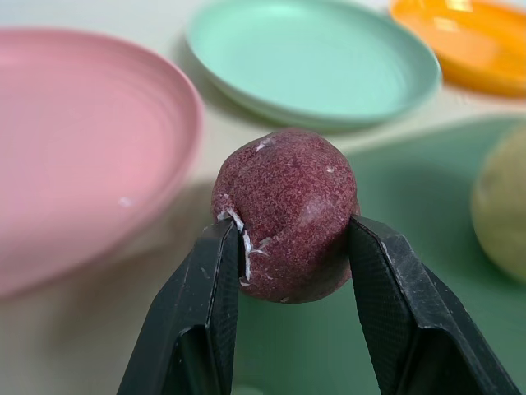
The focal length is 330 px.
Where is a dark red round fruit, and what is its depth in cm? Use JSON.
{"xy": [285, 185], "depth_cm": 10.2}
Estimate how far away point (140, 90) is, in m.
0.21
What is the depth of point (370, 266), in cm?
8.2
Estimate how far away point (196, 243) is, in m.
0.08
